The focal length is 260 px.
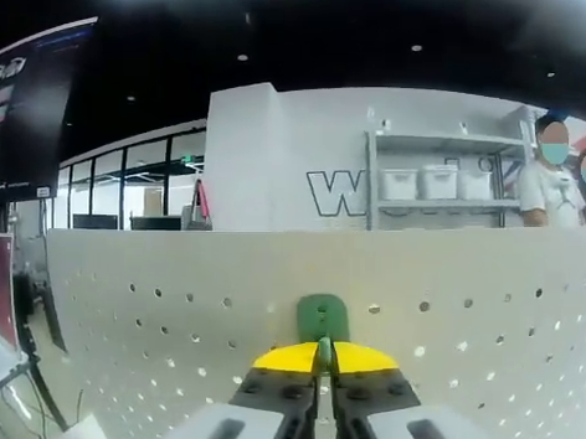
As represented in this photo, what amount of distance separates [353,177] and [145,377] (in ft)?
8.467

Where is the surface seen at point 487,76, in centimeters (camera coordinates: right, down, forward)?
(207.9, -160.7, 197.5)

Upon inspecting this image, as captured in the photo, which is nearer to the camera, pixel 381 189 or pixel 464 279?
pixel 464 279

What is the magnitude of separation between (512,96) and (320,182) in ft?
8.693

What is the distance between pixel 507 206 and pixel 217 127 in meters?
3.187

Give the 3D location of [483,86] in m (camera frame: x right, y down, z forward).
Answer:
(2.137, -1.563, 2.139)

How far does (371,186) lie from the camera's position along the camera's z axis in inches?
75.86

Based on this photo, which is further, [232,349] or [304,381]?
[232,349]

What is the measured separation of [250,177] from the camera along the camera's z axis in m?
2.617

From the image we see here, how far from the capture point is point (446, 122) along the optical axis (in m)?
2.318

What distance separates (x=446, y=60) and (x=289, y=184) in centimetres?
212.8

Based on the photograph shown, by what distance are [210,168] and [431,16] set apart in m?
2.612

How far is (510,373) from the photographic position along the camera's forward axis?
3.82 inches

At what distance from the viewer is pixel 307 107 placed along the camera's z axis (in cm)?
268.2

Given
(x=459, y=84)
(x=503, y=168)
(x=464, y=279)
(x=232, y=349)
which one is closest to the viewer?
(x=464, y=279)

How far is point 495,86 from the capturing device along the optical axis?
2.059m

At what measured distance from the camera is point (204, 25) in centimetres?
179.2

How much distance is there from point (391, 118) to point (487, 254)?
2760mm

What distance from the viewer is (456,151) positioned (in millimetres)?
2171

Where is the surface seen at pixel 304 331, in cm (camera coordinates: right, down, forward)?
(0.5, 5.5, 12.0)

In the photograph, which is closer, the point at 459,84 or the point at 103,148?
the point at 459,84

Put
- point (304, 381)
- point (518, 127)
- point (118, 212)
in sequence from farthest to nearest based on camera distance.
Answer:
point (118, 212) → point (518, 127) → point (304, 381)

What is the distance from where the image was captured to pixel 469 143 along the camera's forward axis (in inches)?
73.60
